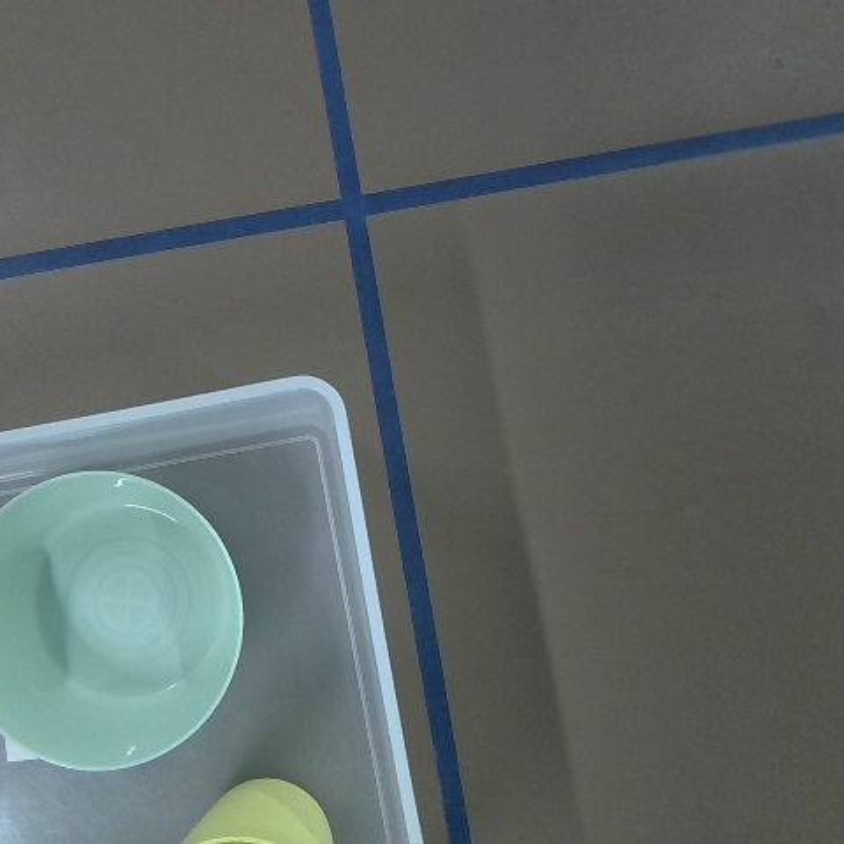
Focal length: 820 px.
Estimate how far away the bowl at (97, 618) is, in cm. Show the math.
True size ≈ 12.5 cm
Opposite edges: (97, 472), (97, 771)
Apparent size = 771 - 472 = 299 px
Depth = focal length × true size / apparent size = 820 × 12.5 / 299 = 34.3 cm
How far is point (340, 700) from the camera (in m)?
0.36
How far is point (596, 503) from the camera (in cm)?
36.7
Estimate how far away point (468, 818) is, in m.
0.36
